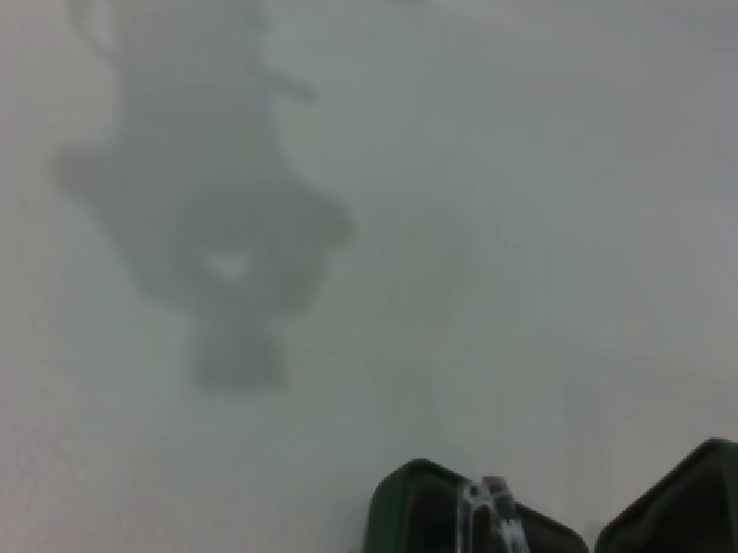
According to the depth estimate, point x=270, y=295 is 10.8 inches from the camera.
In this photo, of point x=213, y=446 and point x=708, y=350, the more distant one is point x=708, y=350.
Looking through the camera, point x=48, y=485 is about 8.4 inches away.
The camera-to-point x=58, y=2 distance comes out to 11.8 inches.
